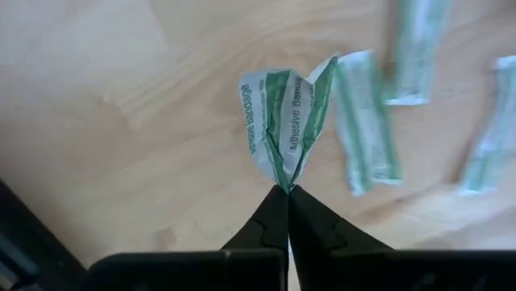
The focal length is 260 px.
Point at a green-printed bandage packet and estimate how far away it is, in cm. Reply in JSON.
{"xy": [364, 136], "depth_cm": 15.1}
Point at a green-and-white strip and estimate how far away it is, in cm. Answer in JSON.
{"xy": [493, 149], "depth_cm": 16.4}
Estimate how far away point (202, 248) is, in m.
0.174
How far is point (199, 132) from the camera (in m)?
0.142
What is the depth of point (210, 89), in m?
0.133
